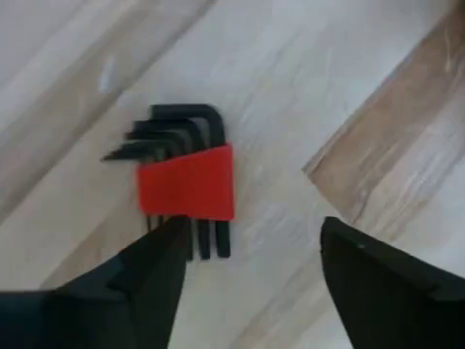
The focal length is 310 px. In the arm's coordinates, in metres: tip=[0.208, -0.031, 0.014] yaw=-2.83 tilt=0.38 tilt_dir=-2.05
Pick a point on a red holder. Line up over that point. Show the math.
Red holder: pixel (185, 184)
Where the gripper would land: (242, 222)
Offset right in the picture ~ -0.024 m
Offset up in the picture ~ 0.016 m
Picture right, in the arm's axes = (cos(yaw), sin(yaw)) = (cos(-2.83), sin(-2.83)) = (-0.952, -0.307)
Picture up, in the arm's axes = (-sin(yaw), cos(yaw)) = (0.307, -0.952)
Move = offset right * picture right + offset up * picture up = -0.024 * (-0.952, -0.307) + 0.016 * (0.307, -0.952) = (0.028, -0.008) m
New position = tip + move = (0.208, -0.031) + (0.028, -0.008) = (0.236, -0.039) m
Length of the move = sqrt(0.028**2 + (-0.008)**2) = 0.029 m
Lined up already (within 0.02 m)? 0.029 >= 0.02, so no
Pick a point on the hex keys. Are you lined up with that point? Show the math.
Hex keys: pixel (205, 237)
Where the gripper would land: (242, 222)
Offset right in the picture ~ -0.014 m
Offset up in the picture ~ -0.006 m
Picture right, in the arm's axes = (cos(yaw), sin(yaw)) = (cos(-2.83), sin(-2.83)) = (-0.952, -0.307)
Picture up, in the arm's axes = (-sin(yaw), cos(yaw)) = (0.307, -0.952)
Move = offset right * picture right + offset up * picture up = -0.014 * (-0.952, -0.307) + (-0.006) * (0.307, -0.952) = (0.011, 0.010) m
New position = tip + move = (0.208, -0.031) + (0.011, 0.010) = (0.219, -0.021) m
Length of the move = sqrt(0.011**2 + 0.010**2) = 0.015 m
Lined up (within 0.02 m)? 0.015 < 0.02, so yes
